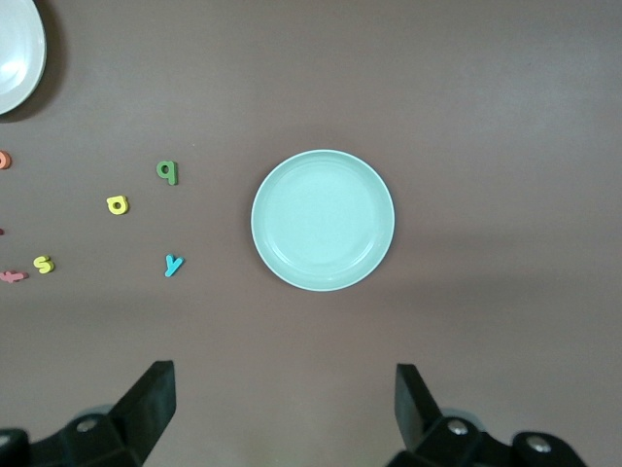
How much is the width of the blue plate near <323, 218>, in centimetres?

19.9

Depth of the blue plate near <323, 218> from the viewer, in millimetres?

542

